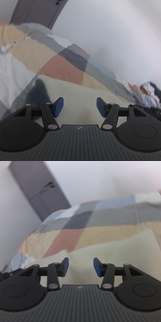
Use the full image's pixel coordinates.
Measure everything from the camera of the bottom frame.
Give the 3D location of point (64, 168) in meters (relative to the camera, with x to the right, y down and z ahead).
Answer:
(-0.197, -0.915, 0.875)

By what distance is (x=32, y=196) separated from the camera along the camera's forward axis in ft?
4.78

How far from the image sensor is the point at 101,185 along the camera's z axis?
910mm

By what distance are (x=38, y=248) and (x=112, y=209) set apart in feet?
1.61

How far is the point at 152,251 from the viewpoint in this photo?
0.13 meters

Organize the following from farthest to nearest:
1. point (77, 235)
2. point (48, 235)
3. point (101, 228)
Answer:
point (48, 235), point (77, 235), point (101, 228)

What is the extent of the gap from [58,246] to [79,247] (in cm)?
13.4

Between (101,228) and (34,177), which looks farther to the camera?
(34,177)

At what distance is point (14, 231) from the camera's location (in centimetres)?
143.9

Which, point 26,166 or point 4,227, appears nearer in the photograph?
point 26,166

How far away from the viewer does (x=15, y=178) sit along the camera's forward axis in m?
1.20

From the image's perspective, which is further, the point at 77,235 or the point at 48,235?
the point at 48,235

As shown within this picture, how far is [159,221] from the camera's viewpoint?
0.801ft

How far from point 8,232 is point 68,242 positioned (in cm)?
159.0

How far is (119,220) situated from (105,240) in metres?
0.12

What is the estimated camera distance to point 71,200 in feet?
4.06

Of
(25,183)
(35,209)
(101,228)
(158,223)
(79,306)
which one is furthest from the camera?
(35,209)

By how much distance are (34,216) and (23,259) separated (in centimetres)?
154.4

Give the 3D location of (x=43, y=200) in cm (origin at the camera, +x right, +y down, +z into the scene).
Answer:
(-66.7, -71.5, 144.5)

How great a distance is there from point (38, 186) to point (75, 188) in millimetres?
693

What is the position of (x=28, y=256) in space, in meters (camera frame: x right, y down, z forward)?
(-0.330, 0.096, 0.518)

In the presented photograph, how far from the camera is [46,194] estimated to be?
131.3cm

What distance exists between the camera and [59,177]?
1008 millimetres
